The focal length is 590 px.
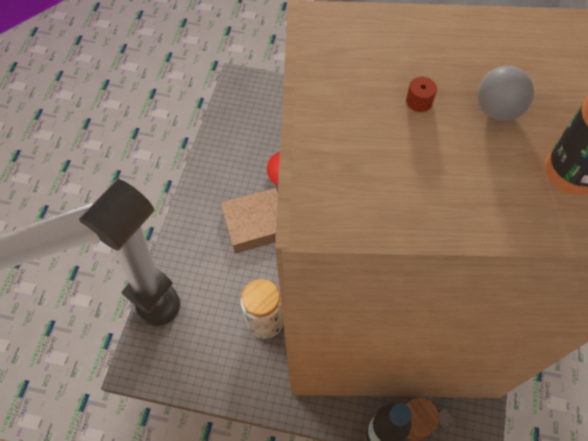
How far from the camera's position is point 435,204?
533 millimetres

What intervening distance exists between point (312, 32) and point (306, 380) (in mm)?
581

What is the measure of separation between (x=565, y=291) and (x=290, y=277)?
0.277m

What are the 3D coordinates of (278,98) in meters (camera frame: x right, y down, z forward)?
(-0.036, -0.290, 1.409)

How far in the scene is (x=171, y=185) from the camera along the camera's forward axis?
2146 millimetres

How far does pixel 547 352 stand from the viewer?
0.789 metres

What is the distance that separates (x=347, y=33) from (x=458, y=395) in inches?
28.44

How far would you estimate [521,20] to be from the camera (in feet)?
2.082

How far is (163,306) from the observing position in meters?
1.133

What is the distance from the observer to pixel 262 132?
1365 millimetres

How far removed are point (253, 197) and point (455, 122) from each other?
70.8cm

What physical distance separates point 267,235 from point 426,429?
47.4cm

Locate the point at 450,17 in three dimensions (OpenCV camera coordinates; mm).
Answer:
(170, -221, 637)

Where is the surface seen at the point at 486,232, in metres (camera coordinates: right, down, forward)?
(0.172, 0.011, 0.519)

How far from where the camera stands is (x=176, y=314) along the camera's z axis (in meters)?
1.163

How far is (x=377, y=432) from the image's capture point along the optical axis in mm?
931

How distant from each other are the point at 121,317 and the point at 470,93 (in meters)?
1.586

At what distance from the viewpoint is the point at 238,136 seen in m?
1.361
